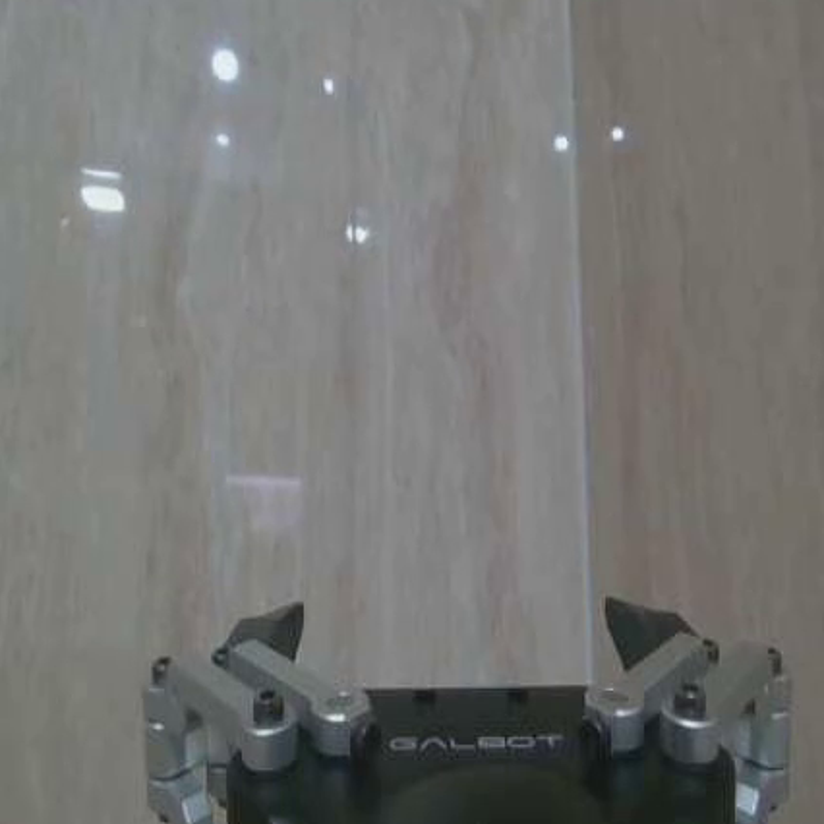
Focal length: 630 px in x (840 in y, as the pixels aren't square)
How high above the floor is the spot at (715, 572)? About 139mm.
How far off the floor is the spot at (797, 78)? About 216mm.
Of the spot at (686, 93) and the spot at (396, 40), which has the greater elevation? The spot at (686, 93).
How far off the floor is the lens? About 446mm.
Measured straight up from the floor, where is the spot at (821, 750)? About 202mm.
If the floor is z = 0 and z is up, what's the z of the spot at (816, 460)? About 211mm.
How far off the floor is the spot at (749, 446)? About 169mm.
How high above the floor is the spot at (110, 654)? About 0mm.
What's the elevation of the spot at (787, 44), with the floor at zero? About 213mm.
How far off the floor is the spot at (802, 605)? About 197mm.
